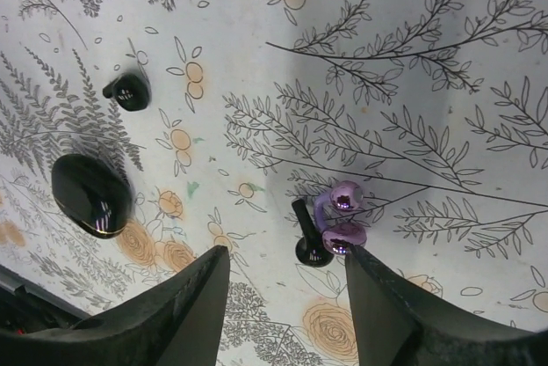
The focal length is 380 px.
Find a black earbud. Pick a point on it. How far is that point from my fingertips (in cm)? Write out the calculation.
Where the fingertips would meet: at (286, 252), depth ≈ 14.9 cm
Black earbud: at (126, 89), depth ≈ 17.9 cm
Ahead = object depth − fingertip depth = 17.9 − 14.9 = 3.0 cm
Right of the fingertips ≈ -7.7 cm
Down from the fingertips ≈ -7.3 cm
Straight-line distance = √(ahead² + right² + down²) = √(3.0² + (-7.7)² + (-7.3)²) = 11.0 cm
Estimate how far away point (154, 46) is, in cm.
17.3
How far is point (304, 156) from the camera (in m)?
0.161
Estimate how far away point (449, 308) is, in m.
0.085
